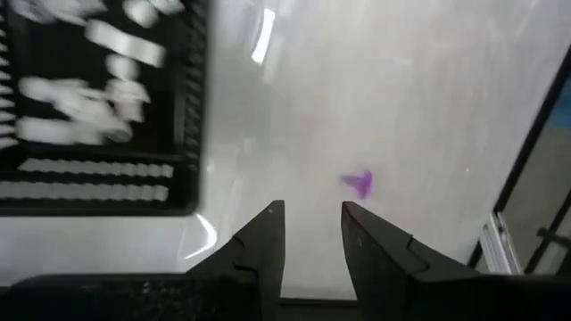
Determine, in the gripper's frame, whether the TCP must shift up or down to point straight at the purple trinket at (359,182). down
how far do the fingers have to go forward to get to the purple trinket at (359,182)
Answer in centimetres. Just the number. 12.0
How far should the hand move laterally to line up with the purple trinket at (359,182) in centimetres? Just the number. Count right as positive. +4.7
